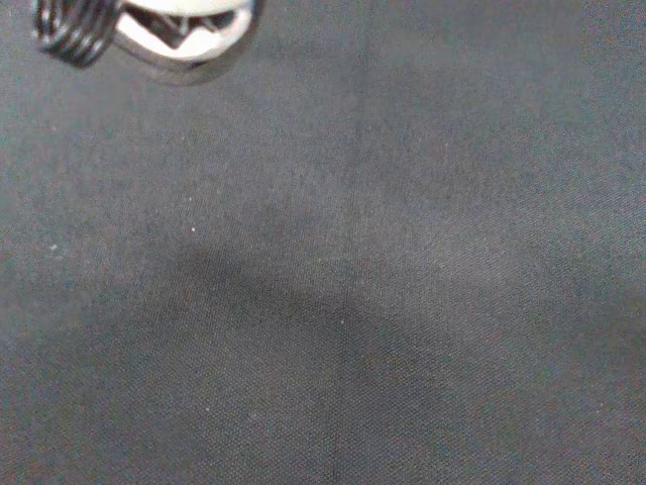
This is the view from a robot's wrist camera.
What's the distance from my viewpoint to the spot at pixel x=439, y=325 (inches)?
I'd say 7 inches.
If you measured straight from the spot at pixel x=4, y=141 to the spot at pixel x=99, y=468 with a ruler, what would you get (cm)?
Just about 11 centimetres.
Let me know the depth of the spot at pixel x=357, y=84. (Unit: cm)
About 23 centimetres from the camera.
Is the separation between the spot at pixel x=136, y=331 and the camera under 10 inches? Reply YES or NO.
YES
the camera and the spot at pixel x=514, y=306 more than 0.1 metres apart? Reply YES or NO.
YES
